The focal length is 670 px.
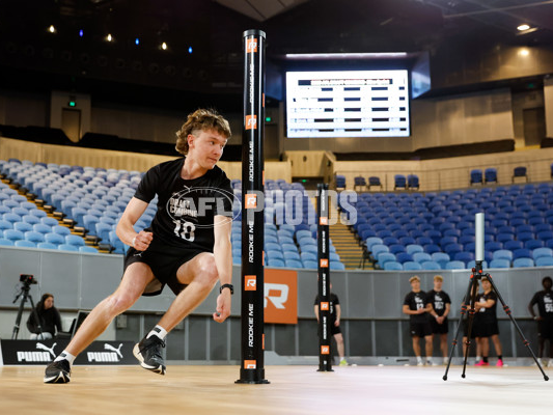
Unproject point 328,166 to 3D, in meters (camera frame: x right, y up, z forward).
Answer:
(1.94, 1.53, 25.29)

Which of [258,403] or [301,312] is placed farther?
[301,312]

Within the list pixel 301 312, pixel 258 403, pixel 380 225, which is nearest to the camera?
pixel 258 403

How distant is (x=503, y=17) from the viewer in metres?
23.5

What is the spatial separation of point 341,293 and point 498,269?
3.52 metres

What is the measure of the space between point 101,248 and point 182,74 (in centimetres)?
1151

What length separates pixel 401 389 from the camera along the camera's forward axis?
470cm

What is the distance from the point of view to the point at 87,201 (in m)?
17.2

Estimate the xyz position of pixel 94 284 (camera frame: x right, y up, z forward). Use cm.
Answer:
(-351, -149, 1297)

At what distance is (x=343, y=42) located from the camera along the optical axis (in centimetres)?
2493

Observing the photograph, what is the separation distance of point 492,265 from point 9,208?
1124cm

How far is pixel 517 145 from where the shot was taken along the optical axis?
2579 cm

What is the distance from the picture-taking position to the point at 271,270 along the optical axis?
574 inches

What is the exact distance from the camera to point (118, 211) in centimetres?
1688

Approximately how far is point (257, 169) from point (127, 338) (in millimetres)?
8387

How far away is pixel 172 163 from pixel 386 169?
20.9 meters

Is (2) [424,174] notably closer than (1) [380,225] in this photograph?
No

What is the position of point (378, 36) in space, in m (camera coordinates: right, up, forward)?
(3.75, 6.30, 24.98)

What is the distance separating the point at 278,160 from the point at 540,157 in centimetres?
941

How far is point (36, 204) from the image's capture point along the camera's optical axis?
17.6 meters

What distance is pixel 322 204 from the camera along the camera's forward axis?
926cm

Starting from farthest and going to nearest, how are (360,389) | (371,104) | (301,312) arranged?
(371,104), (301,312), (360,389)

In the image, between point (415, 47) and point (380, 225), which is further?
point (415, 47)
